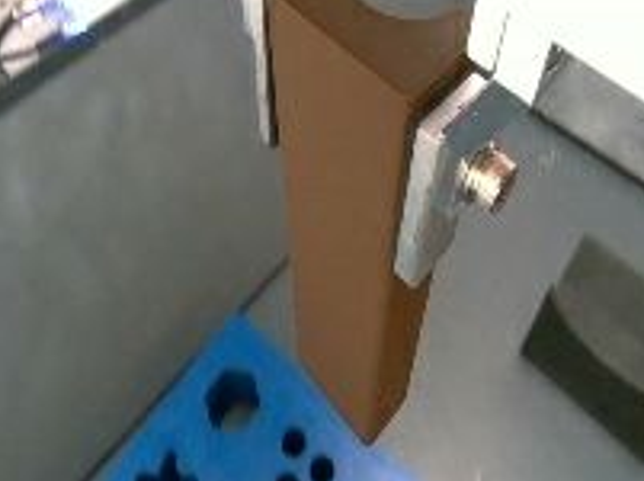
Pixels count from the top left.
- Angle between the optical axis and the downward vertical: 40°
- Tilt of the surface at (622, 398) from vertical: 1°
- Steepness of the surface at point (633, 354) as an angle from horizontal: 0°
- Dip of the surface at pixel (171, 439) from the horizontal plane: 0°
